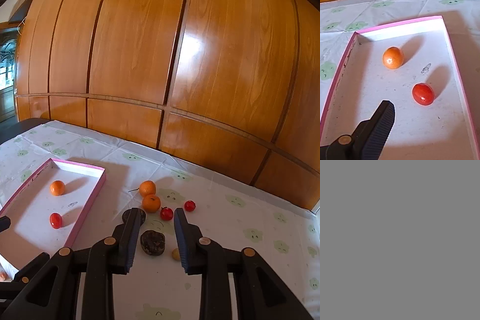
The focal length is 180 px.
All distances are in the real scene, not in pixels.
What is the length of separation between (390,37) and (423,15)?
102mm

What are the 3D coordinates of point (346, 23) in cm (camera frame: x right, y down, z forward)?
(-15.3, -14.7, 47.4)

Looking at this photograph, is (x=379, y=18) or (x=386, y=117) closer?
(x=386, y=117)

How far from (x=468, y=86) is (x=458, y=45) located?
0.308 feet

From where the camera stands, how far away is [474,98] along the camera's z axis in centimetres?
22.7

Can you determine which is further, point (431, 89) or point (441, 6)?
point (441, 6)

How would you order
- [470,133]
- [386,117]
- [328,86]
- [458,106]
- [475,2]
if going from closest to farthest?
[386,117] → [470,133] → [458,106] → [328,86] → [475,2]

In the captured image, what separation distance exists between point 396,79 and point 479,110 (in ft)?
0.428

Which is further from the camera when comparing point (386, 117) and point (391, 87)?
point (391, 87)

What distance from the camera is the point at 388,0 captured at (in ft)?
1.693

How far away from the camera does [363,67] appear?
32.2 centimetres

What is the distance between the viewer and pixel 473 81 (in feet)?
0.807

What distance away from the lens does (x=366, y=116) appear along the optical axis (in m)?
0.250

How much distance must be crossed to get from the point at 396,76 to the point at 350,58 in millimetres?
106

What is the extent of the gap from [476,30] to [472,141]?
231mm

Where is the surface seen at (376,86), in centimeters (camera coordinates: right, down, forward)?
(-3.6, 1.1, 28.3)

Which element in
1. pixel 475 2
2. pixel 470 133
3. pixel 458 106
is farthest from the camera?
pixel 475 2

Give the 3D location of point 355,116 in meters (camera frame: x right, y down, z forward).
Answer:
(-0.065, 0.053, 0.254)

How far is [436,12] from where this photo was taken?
1.322ft

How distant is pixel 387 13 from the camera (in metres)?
0.453

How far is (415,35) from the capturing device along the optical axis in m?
0.349

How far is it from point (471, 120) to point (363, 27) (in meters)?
0.345

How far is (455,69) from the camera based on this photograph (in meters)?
0.243
